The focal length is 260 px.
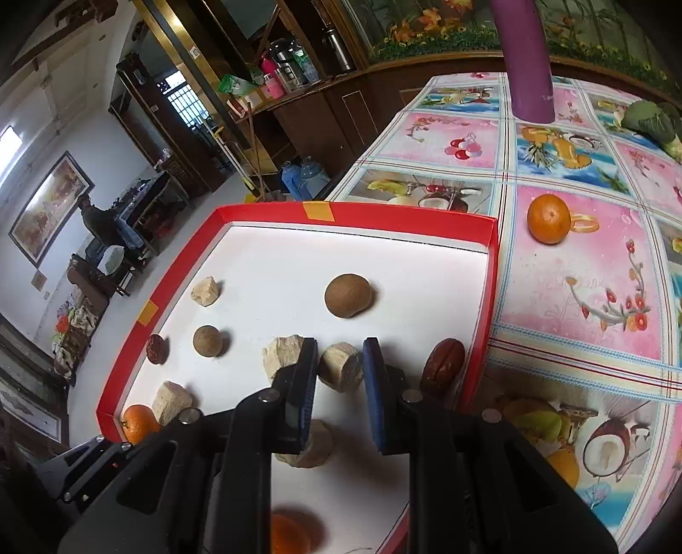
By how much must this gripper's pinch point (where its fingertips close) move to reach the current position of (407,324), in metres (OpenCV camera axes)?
(0.036, -0.013, 0.005)

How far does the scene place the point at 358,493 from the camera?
0.091 meters

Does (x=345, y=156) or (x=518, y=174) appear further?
(x=345, y=156)

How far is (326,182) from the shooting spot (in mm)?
1442

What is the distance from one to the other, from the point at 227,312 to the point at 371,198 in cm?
15.1

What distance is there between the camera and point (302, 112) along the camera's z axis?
1.216 metres

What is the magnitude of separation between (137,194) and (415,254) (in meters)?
3.860

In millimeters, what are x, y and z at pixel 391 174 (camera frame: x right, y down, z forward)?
(50, -100, 229)

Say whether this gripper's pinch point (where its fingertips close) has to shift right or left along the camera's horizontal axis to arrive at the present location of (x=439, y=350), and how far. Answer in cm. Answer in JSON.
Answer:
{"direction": "right", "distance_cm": 4.4}

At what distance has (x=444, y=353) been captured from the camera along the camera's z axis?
10.7 cm

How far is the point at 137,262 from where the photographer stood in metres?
2.660

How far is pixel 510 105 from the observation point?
25.1cm

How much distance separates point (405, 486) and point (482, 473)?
0.058 m

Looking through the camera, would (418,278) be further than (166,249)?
No

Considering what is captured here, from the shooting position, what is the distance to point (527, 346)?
0.105 meters

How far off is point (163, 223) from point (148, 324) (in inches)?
154.04

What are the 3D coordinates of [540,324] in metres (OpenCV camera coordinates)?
(0.107, 0.023, 0.108)

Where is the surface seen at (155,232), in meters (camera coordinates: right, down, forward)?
(-2.652, -0.717, 3.113)

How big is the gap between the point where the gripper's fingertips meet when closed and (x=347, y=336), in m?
0.016

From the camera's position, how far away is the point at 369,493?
90 mm

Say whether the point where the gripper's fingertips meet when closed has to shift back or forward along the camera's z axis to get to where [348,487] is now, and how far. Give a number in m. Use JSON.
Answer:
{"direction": "back", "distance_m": 0.035}

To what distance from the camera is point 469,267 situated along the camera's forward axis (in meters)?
0.138

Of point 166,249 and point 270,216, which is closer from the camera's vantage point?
point 270,216

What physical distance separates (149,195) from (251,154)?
188.4 centimetres

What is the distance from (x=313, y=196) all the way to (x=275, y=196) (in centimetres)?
54.3

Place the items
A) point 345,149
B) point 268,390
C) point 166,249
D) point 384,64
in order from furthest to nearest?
point 166,249 → point 345,149 → point 384,64 → point 268,390

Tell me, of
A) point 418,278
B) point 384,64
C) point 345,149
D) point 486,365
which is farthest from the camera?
point 345,149
